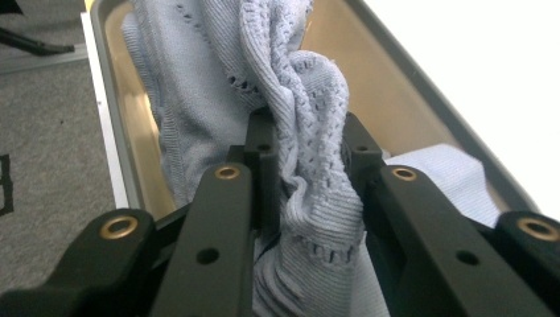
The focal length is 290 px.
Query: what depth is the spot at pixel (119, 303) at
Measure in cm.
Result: 5.1 cm.
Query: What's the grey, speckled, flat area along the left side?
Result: It's a carpeted floor.
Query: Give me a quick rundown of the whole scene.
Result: A black two-fingered gripper is pinching a bunched-up light blue-grey knitted fabric. Behind it is a tan surface with a grey edge, with a bright white area on the right. Grey carpet is visible on the left.
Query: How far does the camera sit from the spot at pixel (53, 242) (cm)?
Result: 83.8 cm from the camera.
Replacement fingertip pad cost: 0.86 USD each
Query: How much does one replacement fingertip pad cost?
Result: One replacement fingertip pad costs 0.86 USD.
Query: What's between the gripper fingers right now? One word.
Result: Cloth
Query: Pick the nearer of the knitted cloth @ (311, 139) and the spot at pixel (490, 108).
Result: The nearer one is the knitted cloth @ (311, 139).
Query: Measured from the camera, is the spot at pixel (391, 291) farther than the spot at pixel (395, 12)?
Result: no
